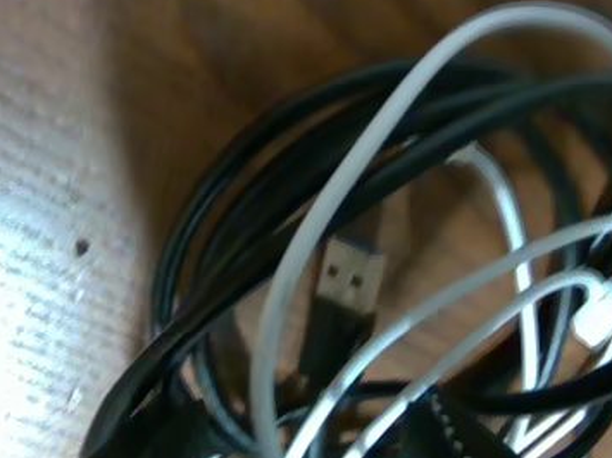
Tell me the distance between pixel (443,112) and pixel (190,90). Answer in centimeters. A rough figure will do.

5

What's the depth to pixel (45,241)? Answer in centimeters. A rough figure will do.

11

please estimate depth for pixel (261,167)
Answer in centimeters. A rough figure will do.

11

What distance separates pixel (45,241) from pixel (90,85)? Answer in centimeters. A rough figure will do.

3

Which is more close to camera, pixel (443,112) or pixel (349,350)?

pixel (443,112)

